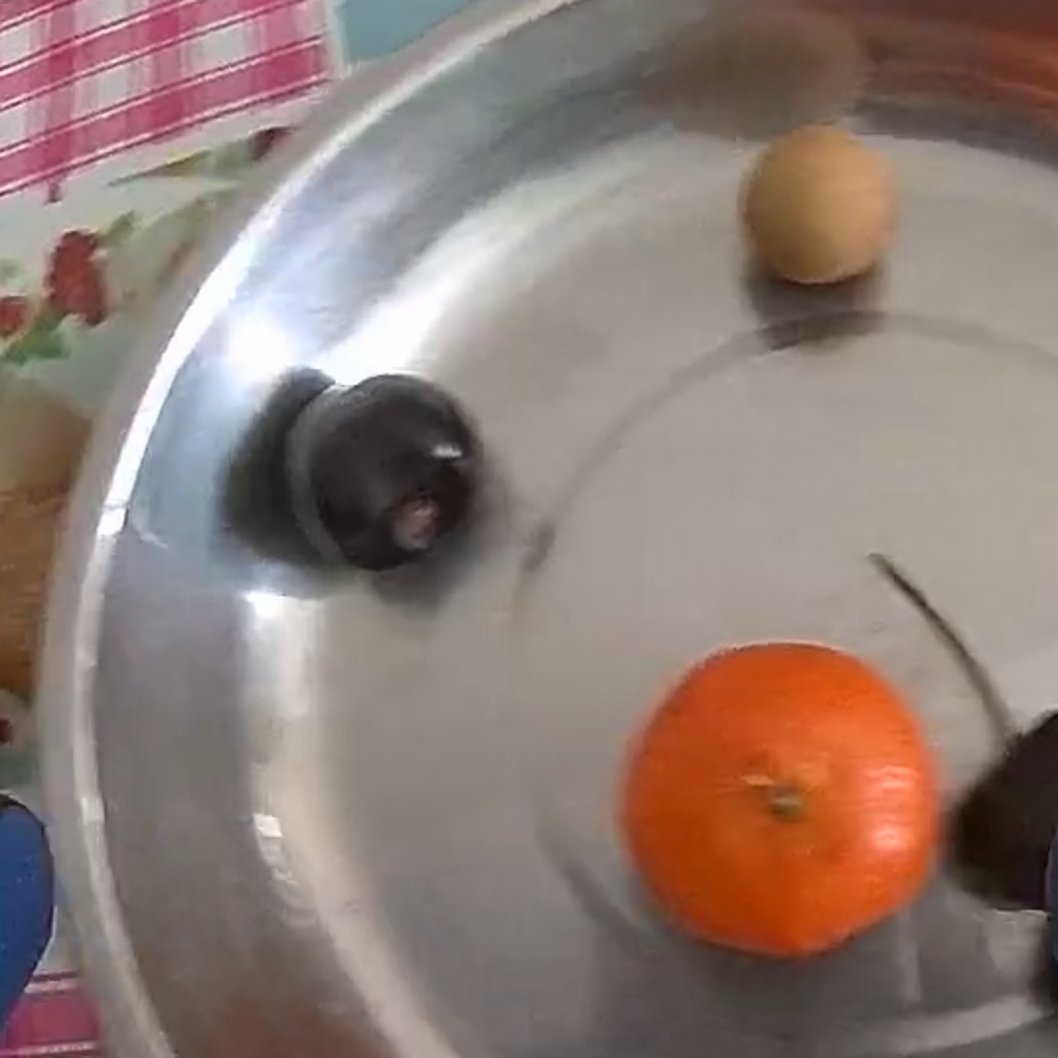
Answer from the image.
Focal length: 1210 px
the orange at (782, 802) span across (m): 0.039
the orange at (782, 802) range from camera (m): 0.134
